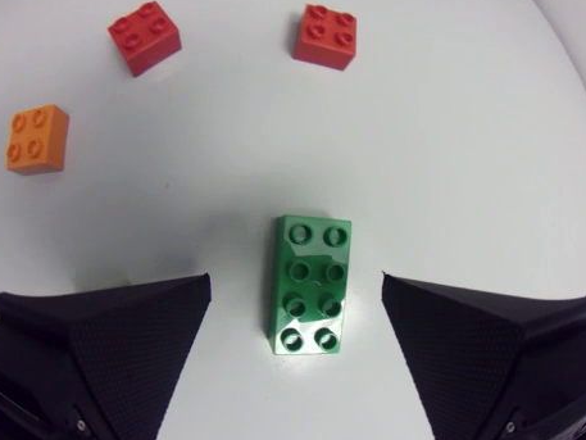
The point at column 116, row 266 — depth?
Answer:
12.4 cm
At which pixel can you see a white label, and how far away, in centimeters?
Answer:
white label not visible
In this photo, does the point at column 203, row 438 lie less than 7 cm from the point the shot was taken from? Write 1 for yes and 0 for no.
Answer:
0
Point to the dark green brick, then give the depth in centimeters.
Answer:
column 309, row 285, 12.4 cm
